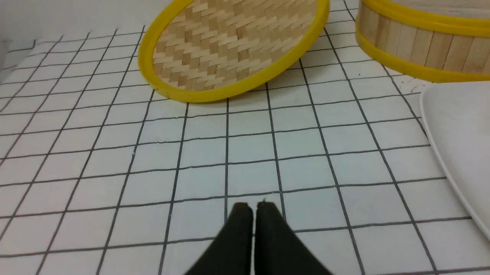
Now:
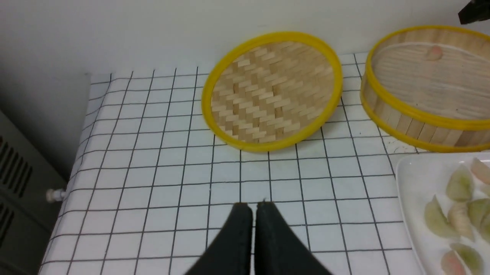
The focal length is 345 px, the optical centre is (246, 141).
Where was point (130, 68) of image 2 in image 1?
[60, 32]
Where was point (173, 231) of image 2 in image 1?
[61, 214]
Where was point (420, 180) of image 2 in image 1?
[459, 118]
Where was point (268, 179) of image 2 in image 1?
[224, 136]
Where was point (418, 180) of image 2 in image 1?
[455, 119]
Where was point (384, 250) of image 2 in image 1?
[416, 222]
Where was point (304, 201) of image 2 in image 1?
[279, 160]
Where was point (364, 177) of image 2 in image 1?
[371, 124]
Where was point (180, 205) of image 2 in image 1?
[81, 177]
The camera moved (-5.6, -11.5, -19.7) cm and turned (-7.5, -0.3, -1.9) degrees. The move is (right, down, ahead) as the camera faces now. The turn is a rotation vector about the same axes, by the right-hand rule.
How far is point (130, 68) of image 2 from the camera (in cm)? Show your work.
Match in image 1: (60, 32)
Lens distortion: small
With the camera's turn undone = (60, 32) rotated by (7.5, 0.3, 1.9) degrees = (57, -26)
Disparity in y = -26 − 68 = -94 px
Pixels from centre = -26 − 141 = -167 px
Depth = (focal length × move down − pixels from centre × move ahead) / disparity = (345 × (-11.5) − (-167) × (-19.7)) / (-94) = (-3967.5 − 3289.9) / (-94) = -7257.4 / (-94) = 77.2 cm
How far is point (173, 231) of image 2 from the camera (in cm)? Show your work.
Match in image 1: (61, 214)
Lens distortion: small
With the camera's turn undone = (61, 214) rotated by (7.5, 0.3, 1.9) degrees = (65, 162)
Disparity in x = 65 − 173 = -108 px
Pixels from centre = 65 − 246 = -181 px
Depth = (focal length × move right − pixels from centre × move ahead) / disparity = (345 × (-5.6) − (-181) × (-19.7)) / (-108) = (-1932 − 3565.7) / (-108) = -5497.7 / (-108) = 50.9 cm
